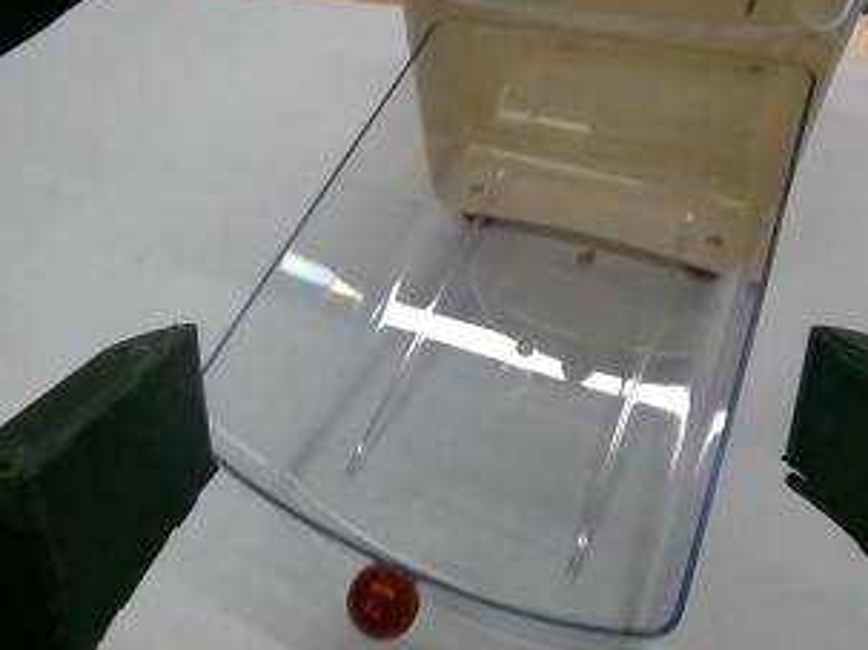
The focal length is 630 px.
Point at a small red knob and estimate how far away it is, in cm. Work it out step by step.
Position in the image: (379, 599)
Edges: (348, 602), (419, 602)
Size in the image = 419 − 348 = 71 px
Actual size ≈ 1.7 cm
Depth = focal length × actual size ÷ size in the image = 630 × 1.7 ÷ 71 = 15.1 cm
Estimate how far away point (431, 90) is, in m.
0.23
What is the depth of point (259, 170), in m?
0.32
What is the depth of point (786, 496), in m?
0.18
